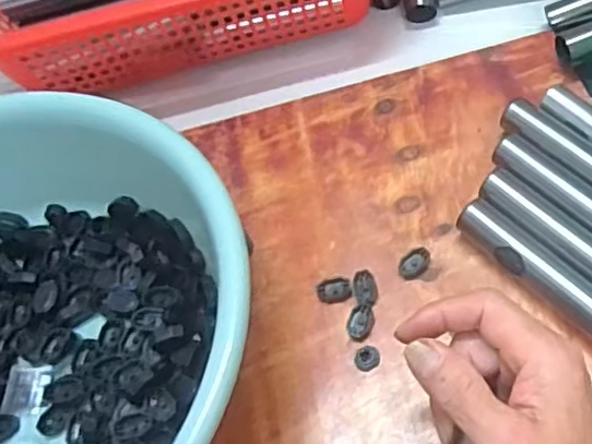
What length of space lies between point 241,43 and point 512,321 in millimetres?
350

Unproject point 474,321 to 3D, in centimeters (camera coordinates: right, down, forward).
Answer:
(8.4, 4.7, 30.7)

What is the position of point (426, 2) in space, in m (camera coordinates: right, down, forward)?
(0.108, -0.182, 0.545)

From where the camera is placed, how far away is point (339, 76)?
549 mm

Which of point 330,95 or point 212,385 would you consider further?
point 330,95

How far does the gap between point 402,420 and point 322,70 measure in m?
0.30

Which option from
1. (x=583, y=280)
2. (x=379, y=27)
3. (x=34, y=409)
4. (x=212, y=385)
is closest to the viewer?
(x=212, y=385)

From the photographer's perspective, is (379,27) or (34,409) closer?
(34,409)

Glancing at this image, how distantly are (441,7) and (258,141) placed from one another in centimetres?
19.2

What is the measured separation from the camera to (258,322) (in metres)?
0.44

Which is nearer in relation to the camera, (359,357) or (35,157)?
(359,357)

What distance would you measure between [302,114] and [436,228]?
5.68 inches

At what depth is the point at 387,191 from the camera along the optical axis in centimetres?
47.0

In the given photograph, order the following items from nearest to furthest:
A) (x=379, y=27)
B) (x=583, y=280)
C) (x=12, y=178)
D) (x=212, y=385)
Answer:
(x=212, y=385), (x=583, y=280), (x=12, y=178), (x=379, y=27)

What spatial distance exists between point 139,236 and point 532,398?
0.29 m

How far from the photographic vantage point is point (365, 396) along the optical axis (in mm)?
401

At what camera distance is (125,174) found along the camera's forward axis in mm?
462

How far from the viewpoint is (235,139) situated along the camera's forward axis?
526 millimetres

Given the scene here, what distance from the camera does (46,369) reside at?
17.88 inches

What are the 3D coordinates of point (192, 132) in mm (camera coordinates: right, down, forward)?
(-73, -68, 534)

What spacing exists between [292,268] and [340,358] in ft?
0.24

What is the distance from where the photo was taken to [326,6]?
0.53 m

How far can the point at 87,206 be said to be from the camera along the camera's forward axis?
498 millimetres
